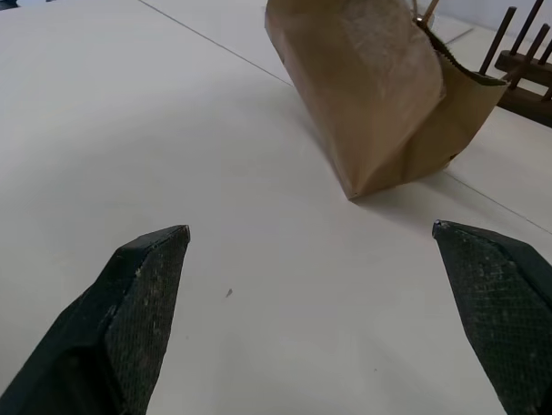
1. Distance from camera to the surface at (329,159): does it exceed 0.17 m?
Yep
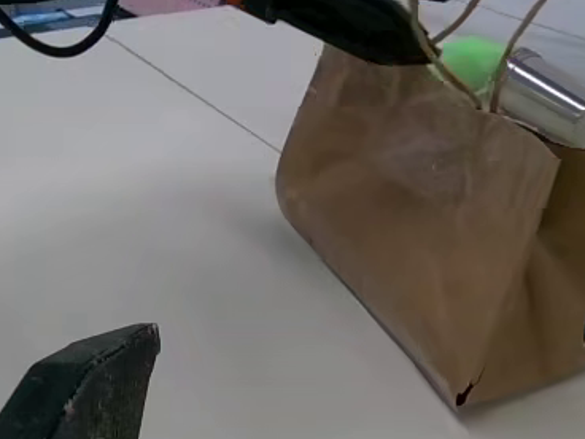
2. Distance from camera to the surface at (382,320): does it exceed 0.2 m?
Yep
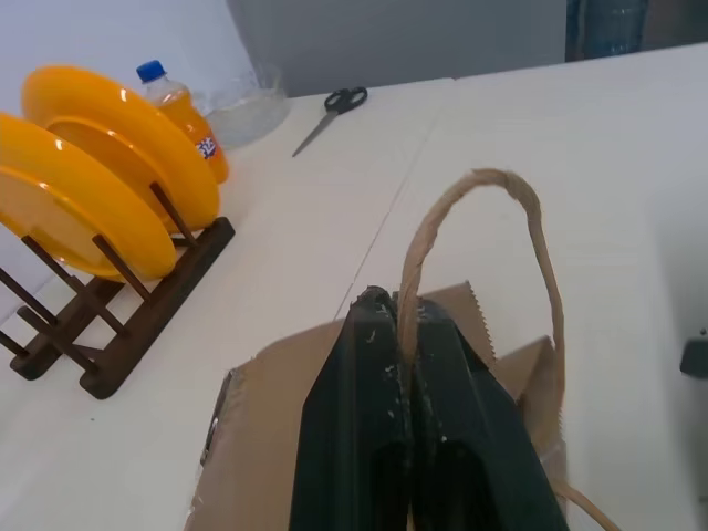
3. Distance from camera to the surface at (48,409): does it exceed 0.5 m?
Nope
